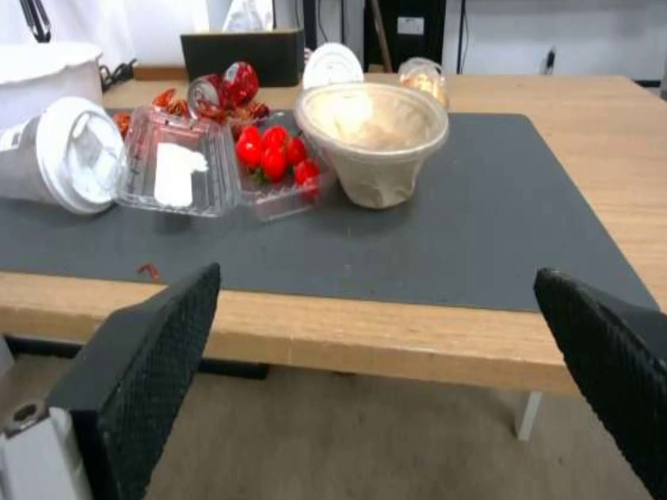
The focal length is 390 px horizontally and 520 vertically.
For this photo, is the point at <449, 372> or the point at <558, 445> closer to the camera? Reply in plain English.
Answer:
The point at <449, 372> is nearer the lens.
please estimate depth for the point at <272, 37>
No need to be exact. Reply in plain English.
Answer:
The depth is 28 inches.
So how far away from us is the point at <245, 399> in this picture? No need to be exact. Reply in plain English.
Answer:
The point at <245, 399> sits about 46 inches away.
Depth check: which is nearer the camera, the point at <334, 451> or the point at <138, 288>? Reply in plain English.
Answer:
I'd say the point at <138, 288>.
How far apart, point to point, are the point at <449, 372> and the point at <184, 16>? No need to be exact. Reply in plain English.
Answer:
That's roughly 31 inches.
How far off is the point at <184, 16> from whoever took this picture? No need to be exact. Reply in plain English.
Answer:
Estimated at 31 inches.
